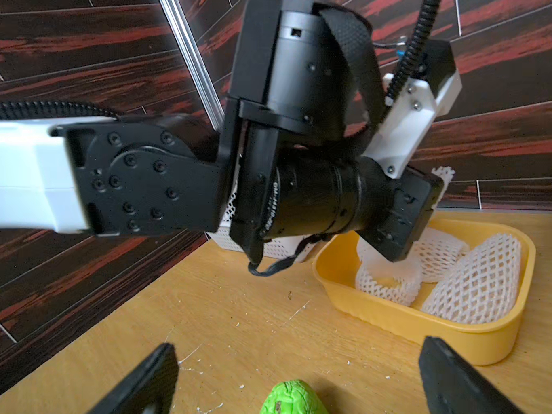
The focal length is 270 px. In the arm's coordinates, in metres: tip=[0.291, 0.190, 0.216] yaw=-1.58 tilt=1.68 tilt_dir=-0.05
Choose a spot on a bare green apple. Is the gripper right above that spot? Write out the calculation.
Bare green apple: at (296, 413)
Where the gripper would land: below the picture
Gap right in the picture ≈ -0.051 m
Gap up in the picture ≈ 0.087 m
Picture right, in the arm's axes = (cos(yaw), sin(yaw)) = (cos(-1.58), sin(-1.58)) = (-0.009, -1.000)
Picture up, in the arm's axes = (-sin(yaw), cos(yaw)) = (1.000, -0.009)
Move = gap right · picture right + gap up · picture up = -0.051 · (-0.009, -1.000) + 0.087 · (1.000, -0.009) = (0.087, 0.050) m
New position = tip + move = (0.291, 0.190) + (0.087, 0.050) = (0.378, 0.240) m
Length of the move = √(0.087² + 0.050²) = 0.100 m
Lined up (within 0.02 m)? 0.100 ≥ 0.02, so no
